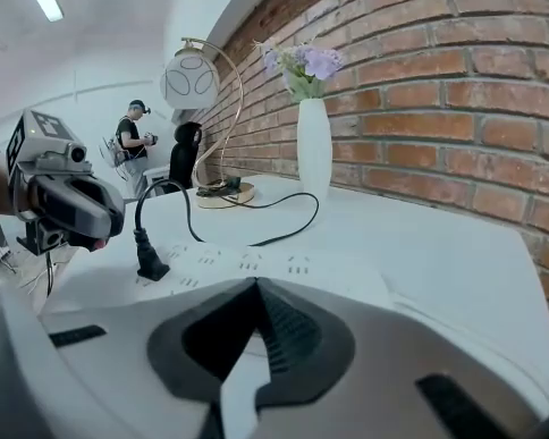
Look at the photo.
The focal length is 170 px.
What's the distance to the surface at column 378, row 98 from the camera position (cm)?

Close to 28.5 centimetres.

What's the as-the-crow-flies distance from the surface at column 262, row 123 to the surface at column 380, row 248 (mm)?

Straight line: 626 millimetres.

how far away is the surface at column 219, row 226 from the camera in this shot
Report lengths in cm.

Somewhere near 29.7 centimetres.

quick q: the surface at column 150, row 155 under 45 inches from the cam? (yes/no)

no

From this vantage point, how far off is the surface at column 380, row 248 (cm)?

Around 20.7 centimetres.

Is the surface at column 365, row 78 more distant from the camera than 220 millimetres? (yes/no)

yes

